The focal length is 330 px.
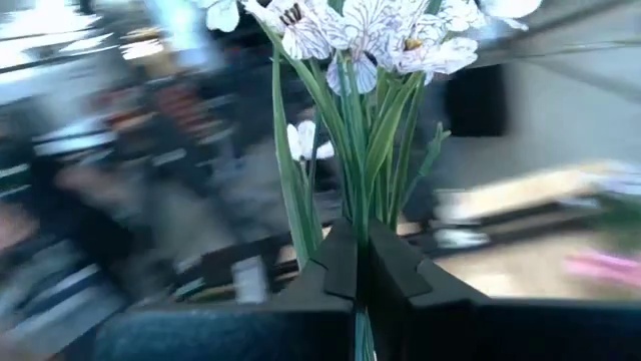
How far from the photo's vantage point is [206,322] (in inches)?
1.36

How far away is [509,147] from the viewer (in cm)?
245.4

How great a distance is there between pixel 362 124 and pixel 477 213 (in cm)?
68.9

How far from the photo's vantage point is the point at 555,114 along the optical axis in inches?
92.33

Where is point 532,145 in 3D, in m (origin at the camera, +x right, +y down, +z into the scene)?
(1.572, -0.247, 2.397)

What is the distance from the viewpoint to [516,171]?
243.8 cm

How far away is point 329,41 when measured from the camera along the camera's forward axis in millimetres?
98

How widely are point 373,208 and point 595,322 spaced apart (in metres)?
0.069

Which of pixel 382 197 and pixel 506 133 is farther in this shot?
pixel 506 133

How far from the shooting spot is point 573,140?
2.289 m

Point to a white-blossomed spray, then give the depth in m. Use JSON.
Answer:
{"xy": [371, 29], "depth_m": 0.096}

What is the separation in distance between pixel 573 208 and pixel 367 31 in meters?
0.701

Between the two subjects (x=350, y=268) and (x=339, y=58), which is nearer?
(x=350, y=268)

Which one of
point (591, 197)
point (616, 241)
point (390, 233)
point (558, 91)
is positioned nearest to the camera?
point (390, 233)

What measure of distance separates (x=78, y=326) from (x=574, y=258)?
78.00 inches

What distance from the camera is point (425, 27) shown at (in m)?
0.100

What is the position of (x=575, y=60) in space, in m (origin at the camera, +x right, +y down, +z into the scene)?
(1.874, -0.868, 2.371)

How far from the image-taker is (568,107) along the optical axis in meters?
2.318
